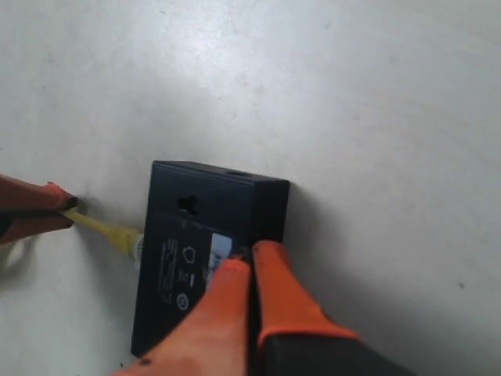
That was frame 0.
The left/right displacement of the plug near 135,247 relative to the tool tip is 2.1 in to the left.
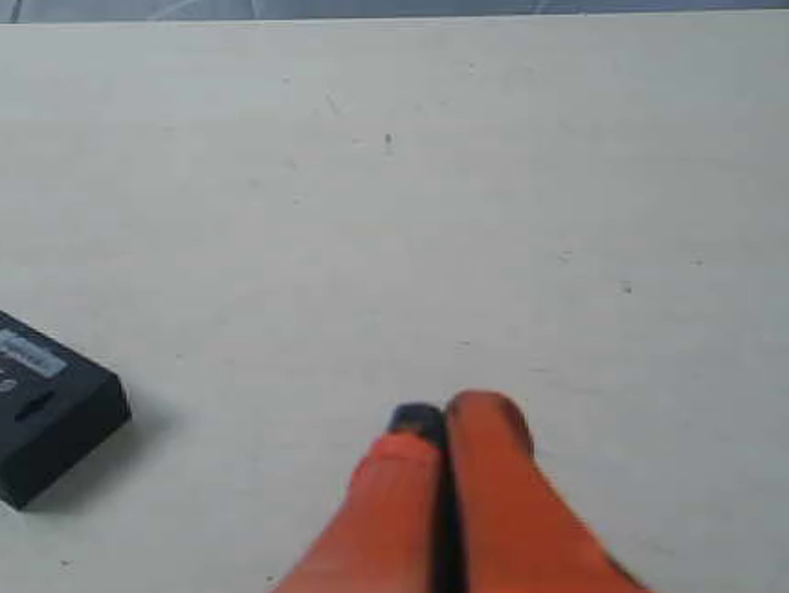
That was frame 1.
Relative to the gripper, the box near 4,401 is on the left.
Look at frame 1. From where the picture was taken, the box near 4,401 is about 13.4 in away.
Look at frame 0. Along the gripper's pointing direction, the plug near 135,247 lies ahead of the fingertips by 2.1 in.
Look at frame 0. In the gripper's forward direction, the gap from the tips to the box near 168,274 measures 0.7 in.
